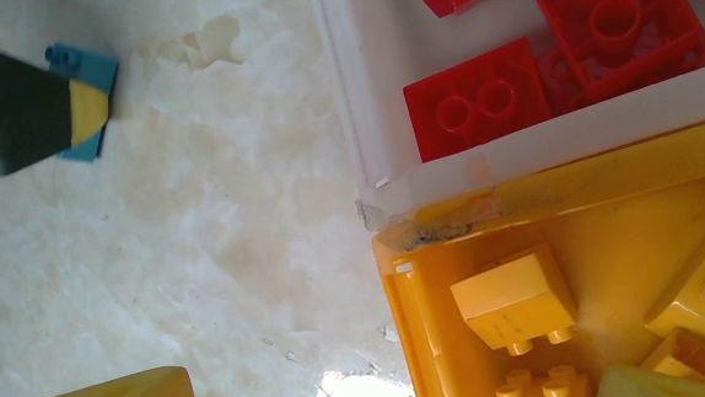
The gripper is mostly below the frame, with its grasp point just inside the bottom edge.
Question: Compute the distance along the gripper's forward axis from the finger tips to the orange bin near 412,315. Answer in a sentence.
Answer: The approach depth from the fingertips to the orange bin near 412,315 is about 64 millimeters.

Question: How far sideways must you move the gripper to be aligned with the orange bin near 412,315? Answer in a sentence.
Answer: The lateral move that lines the hand up with the orange bin near 412,315 is 6 millimeters to the right.

